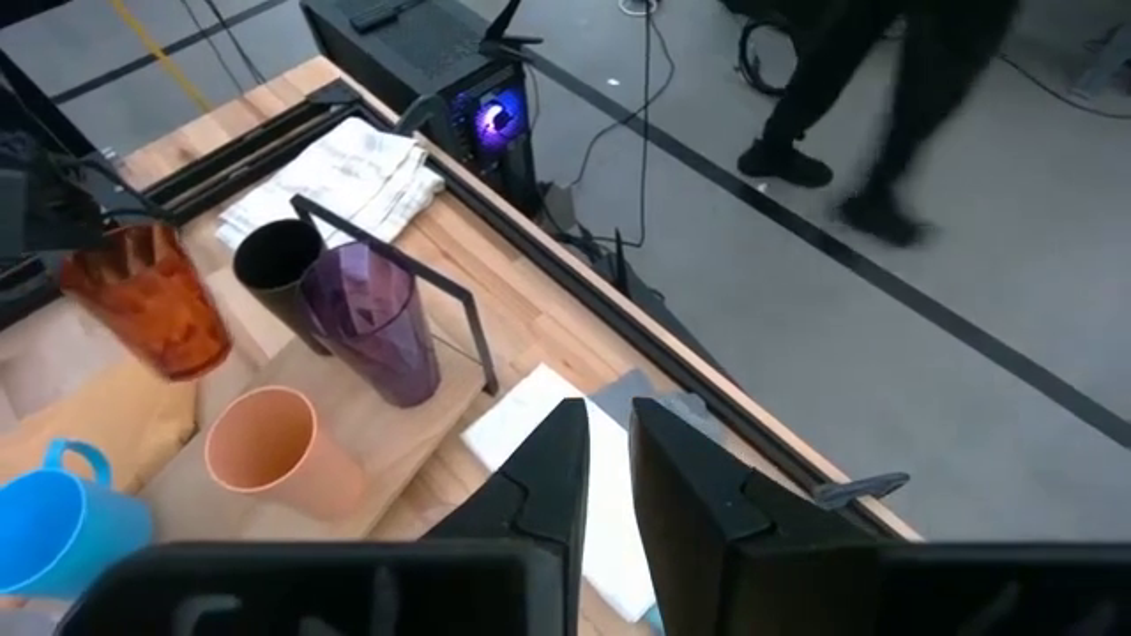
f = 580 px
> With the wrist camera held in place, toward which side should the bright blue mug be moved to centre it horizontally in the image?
Right.
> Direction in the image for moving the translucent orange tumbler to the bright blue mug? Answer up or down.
Down.
